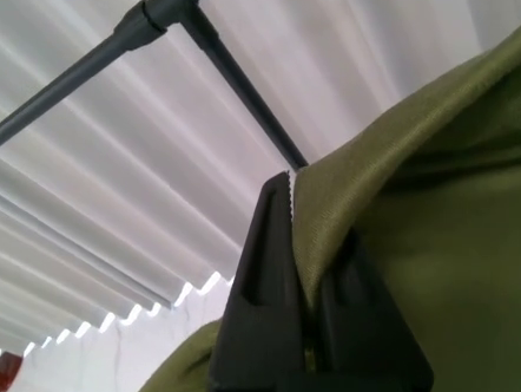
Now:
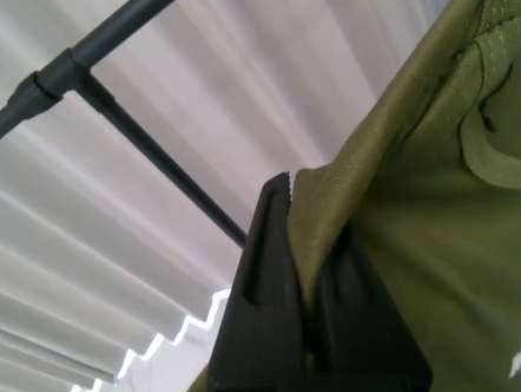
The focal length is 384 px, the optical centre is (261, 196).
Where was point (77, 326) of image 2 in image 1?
[144, 253]
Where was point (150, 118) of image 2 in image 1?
[234, 59]
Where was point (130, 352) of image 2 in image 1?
[187, 285]
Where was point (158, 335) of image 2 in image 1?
[215, 274]
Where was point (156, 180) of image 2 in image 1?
[232, 123]
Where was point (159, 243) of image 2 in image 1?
[228, 187]
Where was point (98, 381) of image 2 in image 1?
[157, 305]
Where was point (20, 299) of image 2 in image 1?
[97, 221]
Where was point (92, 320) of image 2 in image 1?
[158, 250]
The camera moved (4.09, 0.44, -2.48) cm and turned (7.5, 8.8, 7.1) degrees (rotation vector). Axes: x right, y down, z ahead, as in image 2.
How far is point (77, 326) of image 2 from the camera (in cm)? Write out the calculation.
Match in image 1: (144, 253)
Lens distortion: small
With the camera's turn undone = (144, 253) rotated by (-7.5, -8.8, -7.1) degrees = (83, 330)
Shift in x = 83 − 77 = 6 px, too small to triangulate
Depth ≈ 148.9 cm
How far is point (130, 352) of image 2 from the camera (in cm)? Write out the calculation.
Match in image 1: (187, 285)
Lens distortion: small
With the camera's turn undone = (187, 285) rotated by (-7.5, -8.8, -7.1) degrees = (135, 358)
Shift in y = 358 − 352 = 6 px, too small to triangulate
Depth ≈ 166.7 cm
